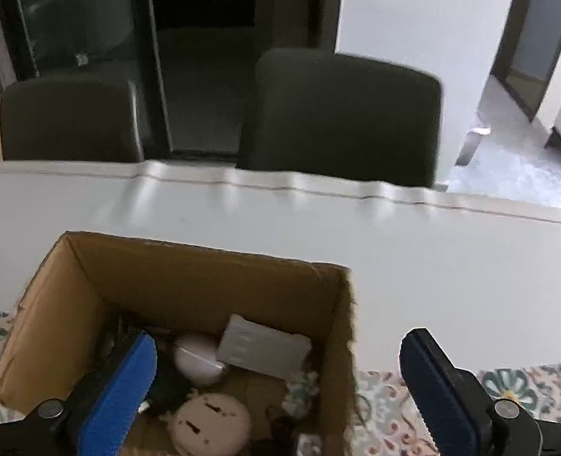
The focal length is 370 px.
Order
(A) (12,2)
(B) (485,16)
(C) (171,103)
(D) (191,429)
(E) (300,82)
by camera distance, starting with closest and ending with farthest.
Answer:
(D) (191,429) → (E) (300,82) → (B) (485,16) → (A) (12,2) → (C) (171,103)

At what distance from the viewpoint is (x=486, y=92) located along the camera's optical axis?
2606mm

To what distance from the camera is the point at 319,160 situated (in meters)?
0.699

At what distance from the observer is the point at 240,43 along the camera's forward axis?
2.796 m

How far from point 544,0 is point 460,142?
2410 millimetres

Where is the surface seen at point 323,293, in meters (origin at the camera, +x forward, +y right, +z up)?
(0.273, 0.032, -0.049)

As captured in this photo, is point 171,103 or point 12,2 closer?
point 12,2

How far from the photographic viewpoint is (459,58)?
3.743ft

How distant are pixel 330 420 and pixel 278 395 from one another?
102 mm

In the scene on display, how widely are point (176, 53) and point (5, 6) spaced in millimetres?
1658

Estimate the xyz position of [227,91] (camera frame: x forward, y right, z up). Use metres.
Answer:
(2.191, -0.336, 0.863)

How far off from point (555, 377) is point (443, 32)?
1178mm

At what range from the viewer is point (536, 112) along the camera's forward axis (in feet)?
7.349

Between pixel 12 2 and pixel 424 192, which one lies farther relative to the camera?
pixel 12 2

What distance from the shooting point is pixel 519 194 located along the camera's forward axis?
1.722m

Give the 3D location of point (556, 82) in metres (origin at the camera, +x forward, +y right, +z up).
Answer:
(1.922, 1.981, 1.055)

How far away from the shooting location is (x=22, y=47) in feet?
4.130

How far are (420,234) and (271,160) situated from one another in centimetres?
34.4

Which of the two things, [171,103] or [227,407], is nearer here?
[227,407]

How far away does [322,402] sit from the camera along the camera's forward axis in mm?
291

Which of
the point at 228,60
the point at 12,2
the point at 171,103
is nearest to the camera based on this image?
the point at 12,2

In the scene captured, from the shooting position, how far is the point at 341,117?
0.660m

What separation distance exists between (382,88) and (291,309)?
1.644 feet
